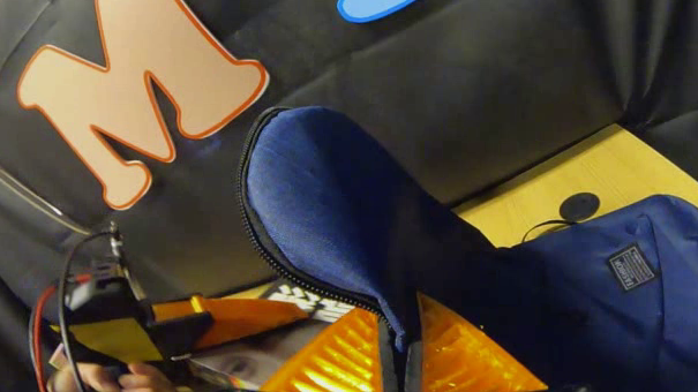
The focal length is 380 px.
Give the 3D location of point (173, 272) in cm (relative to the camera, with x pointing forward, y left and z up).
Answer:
(66.3, 35.0, -18.2)

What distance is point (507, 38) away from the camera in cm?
35.4

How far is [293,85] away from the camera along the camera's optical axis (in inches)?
15.91

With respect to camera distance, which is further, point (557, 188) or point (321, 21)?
point (557, 188)

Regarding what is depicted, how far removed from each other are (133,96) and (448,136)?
0.42 m

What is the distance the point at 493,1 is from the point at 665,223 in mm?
315

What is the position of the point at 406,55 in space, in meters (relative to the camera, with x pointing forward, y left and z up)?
(0.376, -0.061, 0.175)

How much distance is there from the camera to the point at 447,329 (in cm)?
11.7

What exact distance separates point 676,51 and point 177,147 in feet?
2.32

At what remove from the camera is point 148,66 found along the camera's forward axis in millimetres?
394

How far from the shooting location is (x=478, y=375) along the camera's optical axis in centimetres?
9.1

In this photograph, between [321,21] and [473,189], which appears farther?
[473,189]

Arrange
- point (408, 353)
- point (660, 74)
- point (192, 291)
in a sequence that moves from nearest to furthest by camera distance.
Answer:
point (408, 353), point (660, 74), point (192, 291)

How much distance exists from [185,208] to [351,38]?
377 mm

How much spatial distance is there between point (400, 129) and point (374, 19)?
0.507 feet

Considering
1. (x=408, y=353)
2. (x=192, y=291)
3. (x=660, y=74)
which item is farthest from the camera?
(x=192, y=291)

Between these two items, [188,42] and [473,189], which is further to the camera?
[473,189]

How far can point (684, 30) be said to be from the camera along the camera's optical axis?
28.8cm

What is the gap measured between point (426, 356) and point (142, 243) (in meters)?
0.65

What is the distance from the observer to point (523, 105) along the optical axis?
41.2 centimetres

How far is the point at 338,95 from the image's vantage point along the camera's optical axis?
409mm

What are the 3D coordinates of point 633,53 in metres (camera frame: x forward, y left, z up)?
(0.343, -0.373, 0.202)

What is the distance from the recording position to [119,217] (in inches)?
22.07
